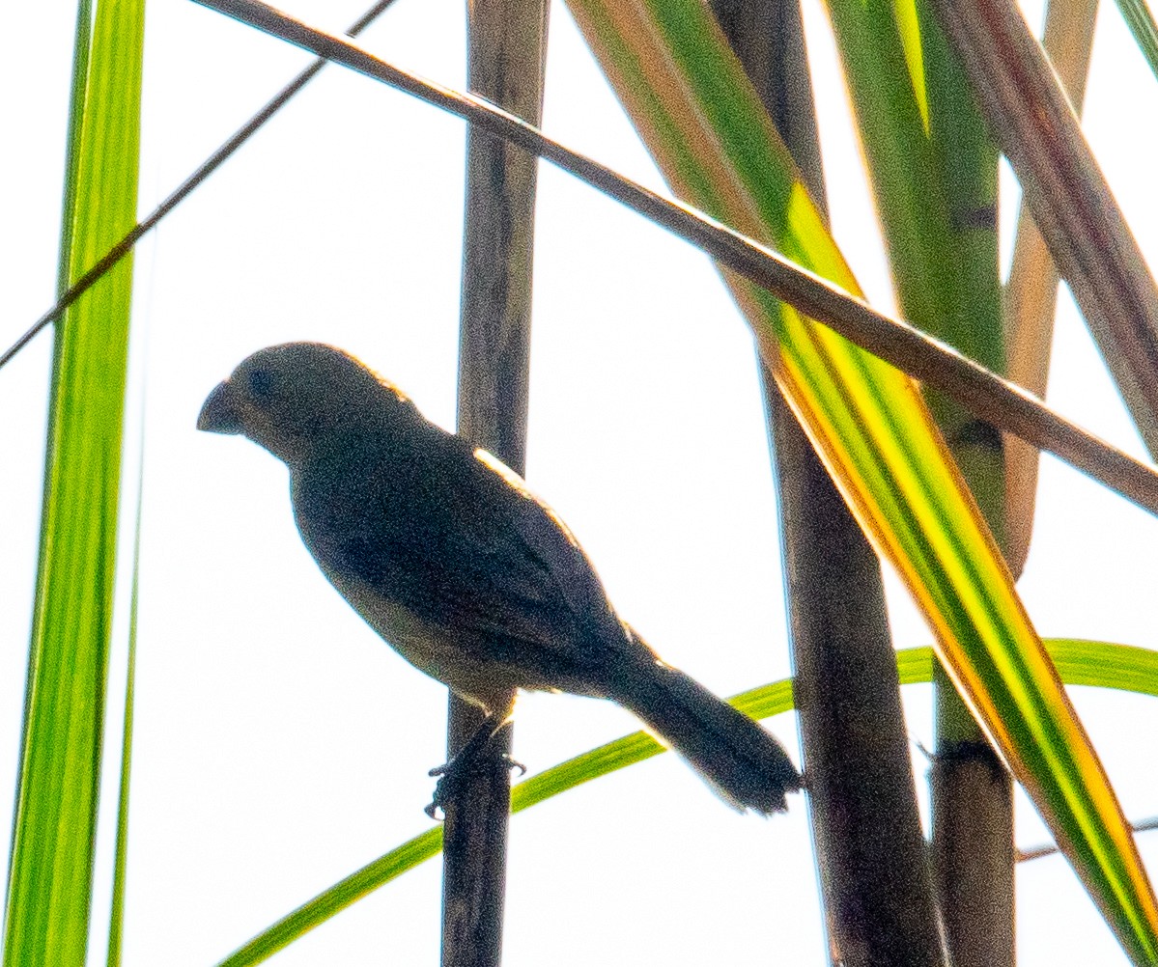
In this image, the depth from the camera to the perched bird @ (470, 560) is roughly 11.5 in.
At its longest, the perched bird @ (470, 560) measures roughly 4.2 in.
